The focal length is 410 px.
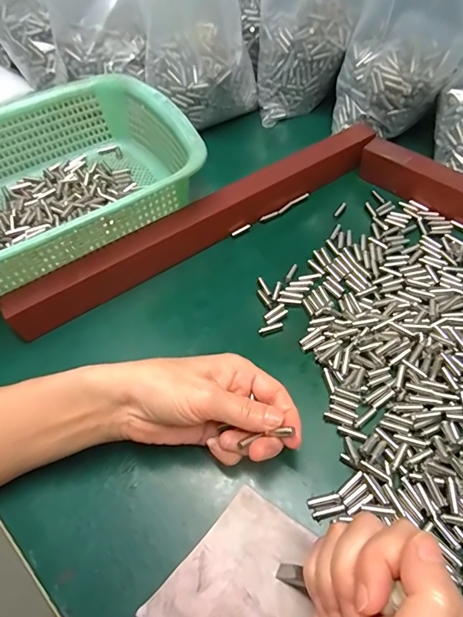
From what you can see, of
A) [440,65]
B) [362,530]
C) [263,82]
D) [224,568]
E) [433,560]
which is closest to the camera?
[433,560]

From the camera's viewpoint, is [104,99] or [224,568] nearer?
[224,568]

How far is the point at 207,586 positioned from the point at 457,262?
1.061 ft

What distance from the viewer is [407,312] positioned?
0.33m

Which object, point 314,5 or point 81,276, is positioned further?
point 314,5

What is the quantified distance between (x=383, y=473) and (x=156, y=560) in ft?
0.50

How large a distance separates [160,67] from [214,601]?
0.51m

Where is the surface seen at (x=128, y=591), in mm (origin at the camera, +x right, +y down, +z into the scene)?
(-60, 167, 254)

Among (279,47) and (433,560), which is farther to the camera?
(279,47)

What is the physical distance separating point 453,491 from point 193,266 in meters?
0.28

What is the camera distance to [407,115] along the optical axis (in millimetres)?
438

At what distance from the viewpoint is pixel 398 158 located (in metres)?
0.41

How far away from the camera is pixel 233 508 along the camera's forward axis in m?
0.27

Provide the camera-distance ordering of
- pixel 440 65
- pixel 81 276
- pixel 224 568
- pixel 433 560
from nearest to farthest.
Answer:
pixel 433 560, pixel 224 568, pixel 81 276, pixel 440 65

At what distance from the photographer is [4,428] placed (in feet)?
0.87

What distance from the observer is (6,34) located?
56.5 cm

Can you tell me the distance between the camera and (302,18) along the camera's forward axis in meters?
0.46

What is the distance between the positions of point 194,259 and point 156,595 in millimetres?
268

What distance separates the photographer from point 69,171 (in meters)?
0.49

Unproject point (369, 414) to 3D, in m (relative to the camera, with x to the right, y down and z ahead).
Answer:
(0.101, 0.077, 0.295)

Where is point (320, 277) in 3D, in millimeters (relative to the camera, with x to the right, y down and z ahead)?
(82, -29, 371)

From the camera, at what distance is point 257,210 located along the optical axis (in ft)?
1.37
